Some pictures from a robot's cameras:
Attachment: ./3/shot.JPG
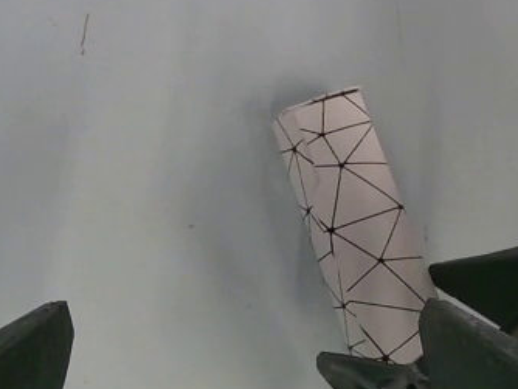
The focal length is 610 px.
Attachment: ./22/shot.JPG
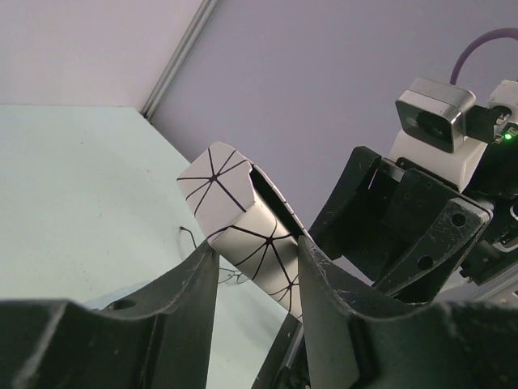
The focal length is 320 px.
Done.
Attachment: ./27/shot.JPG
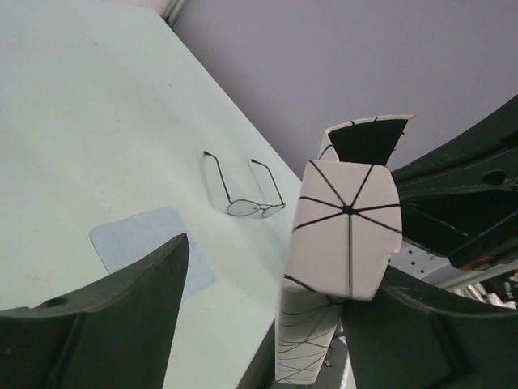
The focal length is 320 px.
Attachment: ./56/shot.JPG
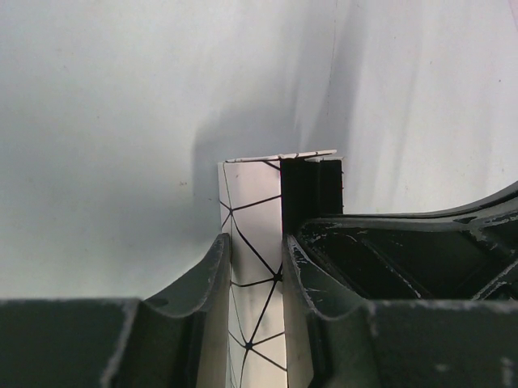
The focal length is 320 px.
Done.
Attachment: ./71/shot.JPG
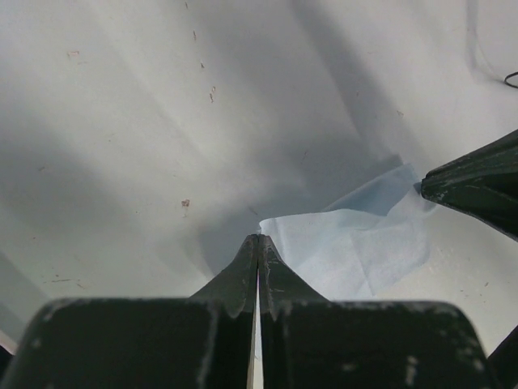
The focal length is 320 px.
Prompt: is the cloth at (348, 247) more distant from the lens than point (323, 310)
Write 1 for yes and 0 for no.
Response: 1

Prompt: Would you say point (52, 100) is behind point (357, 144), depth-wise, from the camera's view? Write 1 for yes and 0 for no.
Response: 0

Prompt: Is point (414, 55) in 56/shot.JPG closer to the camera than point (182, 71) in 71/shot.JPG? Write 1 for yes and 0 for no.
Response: 0

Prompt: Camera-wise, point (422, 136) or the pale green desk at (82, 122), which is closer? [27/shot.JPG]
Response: the pale green desk at (82, 122)

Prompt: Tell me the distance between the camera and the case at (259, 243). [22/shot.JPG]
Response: 140 millimetres

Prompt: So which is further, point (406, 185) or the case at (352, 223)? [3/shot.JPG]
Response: point (406, 185)

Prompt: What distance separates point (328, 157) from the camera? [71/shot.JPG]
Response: 188 millimetres

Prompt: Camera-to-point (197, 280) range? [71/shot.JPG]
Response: 173 millimetres

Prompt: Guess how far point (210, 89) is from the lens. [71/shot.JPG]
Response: 163 millimetres

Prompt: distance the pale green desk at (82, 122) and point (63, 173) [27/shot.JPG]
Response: 103 millimetres

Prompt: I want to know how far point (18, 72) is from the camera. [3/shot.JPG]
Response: 327 millimetres

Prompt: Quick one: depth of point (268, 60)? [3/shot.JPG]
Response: 378 millimetres

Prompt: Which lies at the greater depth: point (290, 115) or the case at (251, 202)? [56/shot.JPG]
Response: point (290, 115)

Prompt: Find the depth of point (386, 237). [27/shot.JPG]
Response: 93 millimetres

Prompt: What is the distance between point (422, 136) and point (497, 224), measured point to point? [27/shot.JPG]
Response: 614 millimetres

